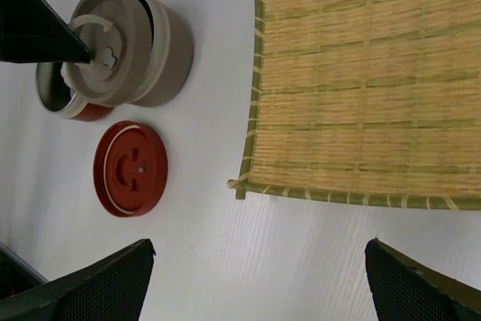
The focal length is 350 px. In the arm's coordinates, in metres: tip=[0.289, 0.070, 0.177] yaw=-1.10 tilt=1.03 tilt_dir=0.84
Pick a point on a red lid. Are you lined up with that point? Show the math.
Red lid: pixel (131, 160)
Where the gripper would land if lowered straight down: (360, 231)
Offset right in the image ≈ -0.281 m
Offset up in the image ≈ 0.078 m
Image right, in the arm's axes = (cos(yaw), sin(yaw)) = (cos(-1.10), sin(-1.10)) = (0.454, -0.891)
Image up, in the arm's axes = (-sin(yaw), cos(yaw)) = (0.891, 0.454)
Move = offset right * image right + offset up * image up = -0.281 * (0.454, -0.891) + 0.078 * (0.891, 0.454) = (-0.058, 0.286) m
New position = tip + move = (0.289, 0.070) + (-0.058, 0.286) = (0.231, 0.356) m
Distance to move = sqrt((-0.058)^2 + 0.286^2) = 0.292 m
Lined up (within 0.02 m)? 0.292 >= 0.02, so no
